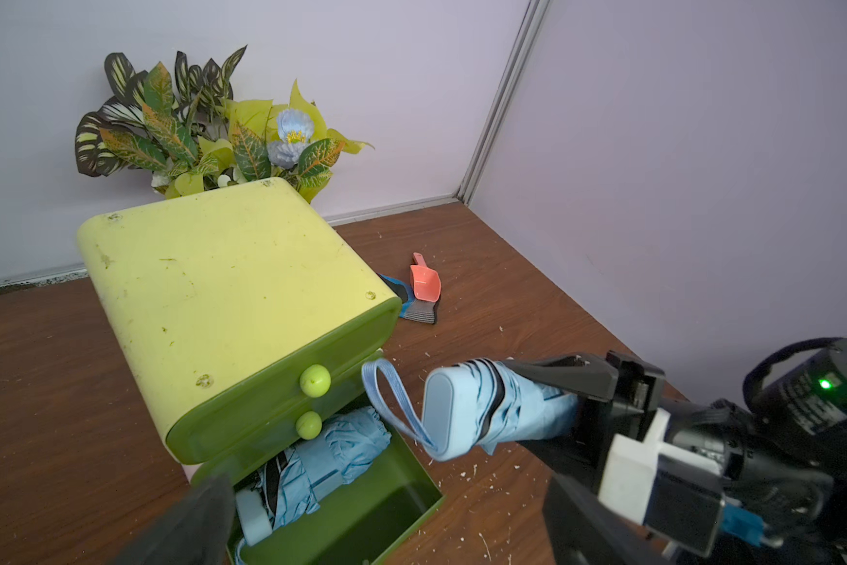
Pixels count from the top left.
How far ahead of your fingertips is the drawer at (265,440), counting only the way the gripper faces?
Something like 5.2 inches.
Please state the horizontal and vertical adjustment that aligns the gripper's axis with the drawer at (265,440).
Move the gripper 3.8 inches left and 5.3 inches down.
